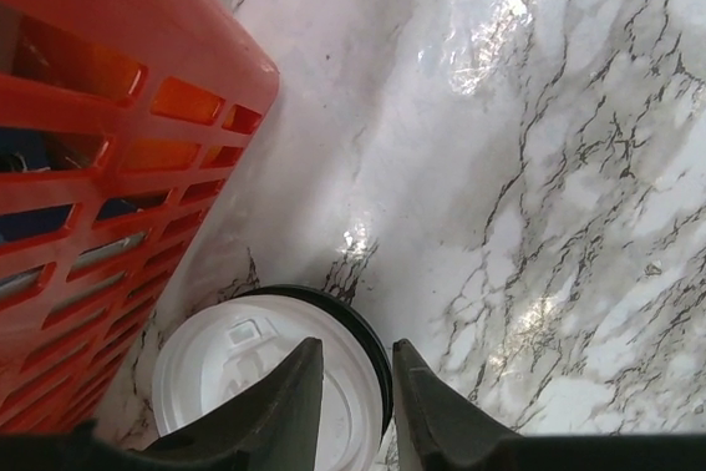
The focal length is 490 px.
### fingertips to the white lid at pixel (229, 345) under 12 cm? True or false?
True.

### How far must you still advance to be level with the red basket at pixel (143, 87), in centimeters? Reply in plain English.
The forward distance from the fingertips along the approach axis to the red basket at pixel (143, 87) is 0.6 cm.

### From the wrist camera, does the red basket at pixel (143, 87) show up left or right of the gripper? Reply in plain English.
From the hand's current position, the red basket at pixel (143, 87) is to the left.

